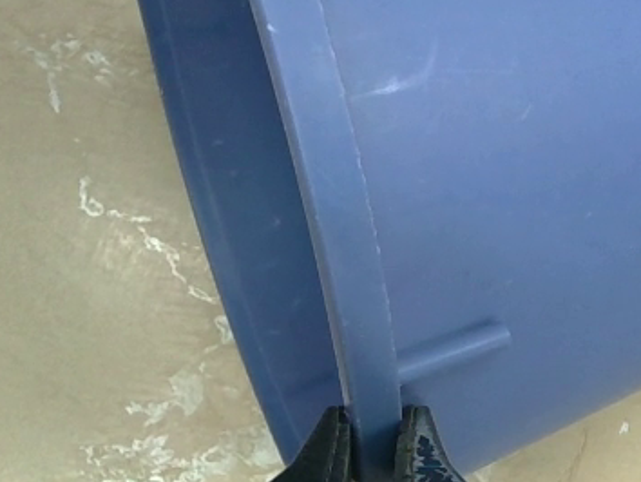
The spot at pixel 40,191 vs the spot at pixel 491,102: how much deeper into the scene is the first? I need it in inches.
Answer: around 8.9in
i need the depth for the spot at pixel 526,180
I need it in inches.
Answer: around 4.8in
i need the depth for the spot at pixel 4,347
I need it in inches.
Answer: around 13.2in
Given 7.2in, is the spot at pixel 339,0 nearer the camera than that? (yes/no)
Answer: yes
